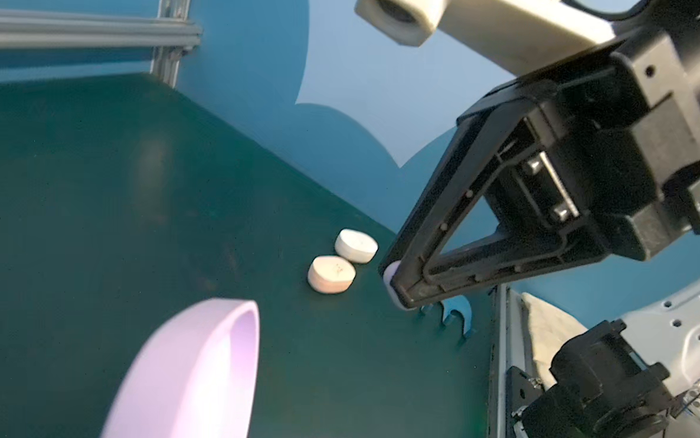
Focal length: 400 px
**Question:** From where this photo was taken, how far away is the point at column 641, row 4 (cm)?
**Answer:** 16.3 cm

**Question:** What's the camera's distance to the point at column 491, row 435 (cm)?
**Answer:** 41.8 cm

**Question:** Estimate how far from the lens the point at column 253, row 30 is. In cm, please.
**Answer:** 70.0 cm

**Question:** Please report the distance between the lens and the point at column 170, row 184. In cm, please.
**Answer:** 49.8 cm

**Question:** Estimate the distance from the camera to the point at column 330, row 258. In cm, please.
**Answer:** 48.9 cm

